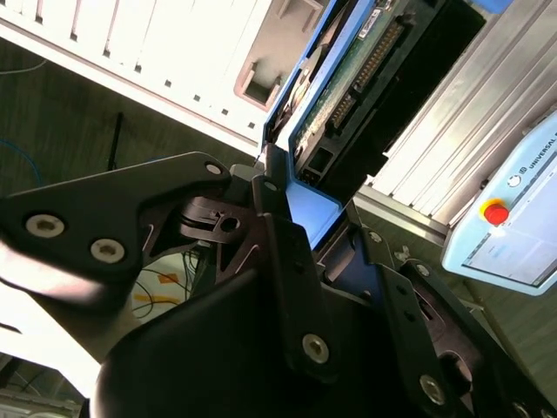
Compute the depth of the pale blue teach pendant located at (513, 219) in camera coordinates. In camera coordinates, the pale blue teach pendant located at (513, 219) has a depth of 50.7 centimetres.
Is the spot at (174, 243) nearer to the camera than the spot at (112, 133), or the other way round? Weighing the spot at (112, 133) against the spot at (174, 243) for camera distance, the nearer is the spot at (174, 243).
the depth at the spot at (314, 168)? The spot at (314, 168) lies at roughly 13.4 centimetres from the camera.
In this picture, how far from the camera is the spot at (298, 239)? Judging by eye, the spot at (298, 239) is 9.4 centimetres from the camera.
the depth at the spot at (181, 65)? The estimated depth of the spot at (181, 65) from the camera is 43.1 centimetres.
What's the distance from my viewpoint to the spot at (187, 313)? The z-distance from the camera to the spot at (187, 313) is 6.8 centimetres.
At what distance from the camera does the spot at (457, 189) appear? Seen from the camera, the spot at (457, 189) lies at a depth of 52.4 centimetres.
